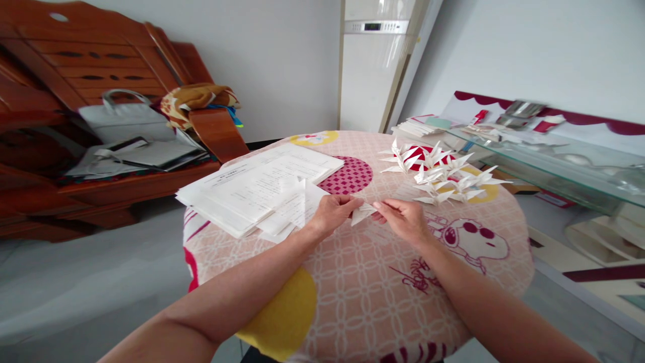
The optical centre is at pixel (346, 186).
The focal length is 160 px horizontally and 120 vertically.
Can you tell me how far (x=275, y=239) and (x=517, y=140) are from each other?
3.402ft

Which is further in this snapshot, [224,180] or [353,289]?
[224,180]

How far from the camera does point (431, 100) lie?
119.8 centimetres

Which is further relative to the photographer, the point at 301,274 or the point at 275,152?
the point at 275,152

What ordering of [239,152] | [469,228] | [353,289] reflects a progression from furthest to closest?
[239,152] > [469,228] > [353,289]

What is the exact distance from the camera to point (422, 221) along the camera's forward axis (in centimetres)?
25.2

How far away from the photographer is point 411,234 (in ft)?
0.814

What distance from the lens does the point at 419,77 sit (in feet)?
3.740

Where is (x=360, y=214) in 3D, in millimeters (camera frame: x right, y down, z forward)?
(26, 72, 303)

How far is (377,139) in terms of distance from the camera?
27.59 inches

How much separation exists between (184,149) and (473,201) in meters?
1.198

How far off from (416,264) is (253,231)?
0.323m

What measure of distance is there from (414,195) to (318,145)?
431mm

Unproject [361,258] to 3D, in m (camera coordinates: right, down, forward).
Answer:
(0.027, 0.176, 0.290)

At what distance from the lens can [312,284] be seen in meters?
0.254

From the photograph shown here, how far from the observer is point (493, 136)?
2.306 feet

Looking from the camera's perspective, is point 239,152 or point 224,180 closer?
point 224,180

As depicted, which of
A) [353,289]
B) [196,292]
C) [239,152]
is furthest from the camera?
[239,152]

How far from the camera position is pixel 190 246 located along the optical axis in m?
0.301

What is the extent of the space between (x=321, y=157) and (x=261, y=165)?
18.9 centimetres

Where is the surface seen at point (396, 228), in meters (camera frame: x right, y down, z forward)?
(0.081, 0.092, 0.260)

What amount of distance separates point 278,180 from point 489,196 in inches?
23.12

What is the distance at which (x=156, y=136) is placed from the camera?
2.730 ft
